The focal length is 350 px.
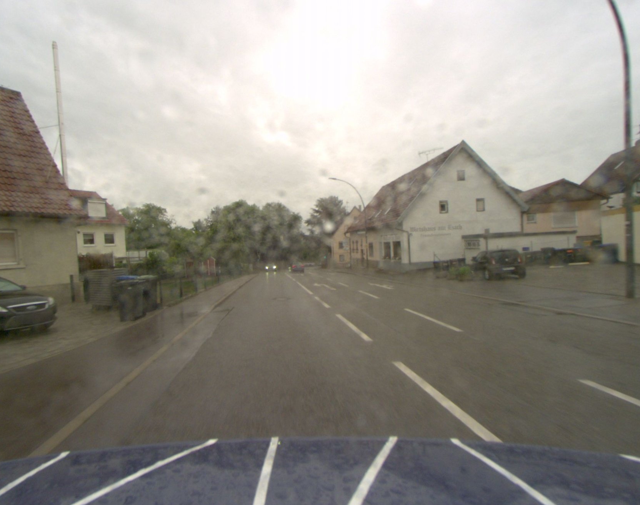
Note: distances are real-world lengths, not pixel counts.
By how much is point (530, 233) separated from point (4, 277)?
31.5 m

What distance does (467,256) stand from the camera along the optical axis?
100ft

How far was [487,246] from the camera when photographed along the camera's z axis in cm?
2795

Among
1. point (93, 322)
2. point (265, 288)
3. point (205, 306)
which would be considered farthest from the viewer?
point (265, 288)

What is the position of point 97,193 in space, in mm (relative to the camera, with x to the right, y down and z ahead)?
(-23680, -6187, 34410)

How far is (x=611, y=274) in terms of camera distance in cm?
1741

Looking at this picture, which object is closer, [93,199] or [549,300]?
[549,300]

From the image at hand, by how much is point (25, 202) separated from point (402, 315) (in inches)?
528

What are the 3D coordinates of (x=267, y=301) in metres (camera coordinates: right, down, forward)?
(-2.14, 1.93, 13.35)

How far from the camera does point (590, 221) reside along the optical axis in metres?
31.1

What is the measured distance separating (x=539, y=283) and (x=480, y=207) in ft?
53.0

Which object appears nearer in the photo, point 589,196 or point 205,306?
point 205,306

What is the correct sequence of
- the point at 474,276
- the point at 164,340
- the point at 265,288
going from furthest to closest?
1. the point at 474,276
2. the point at 265,288
3. the point at 164,340

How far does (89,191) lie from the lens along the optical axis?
1331 inches

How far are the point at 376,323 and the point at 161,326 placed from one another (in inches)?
215

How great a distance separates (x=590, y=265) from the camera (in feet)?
71.6

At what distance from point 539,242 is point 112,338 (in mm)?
29747

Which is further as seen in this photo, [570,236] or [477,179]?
[477,179]

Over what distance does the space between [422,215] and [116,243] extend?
28.1 m

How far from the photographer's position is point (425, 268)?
3051cm

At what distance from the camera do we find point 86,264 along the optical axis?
1477cm

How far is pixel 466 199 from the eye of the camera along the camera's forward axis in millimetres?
30946

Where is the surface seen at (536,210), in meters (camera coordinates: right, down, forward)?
(17.36, -3.42, 31.44)
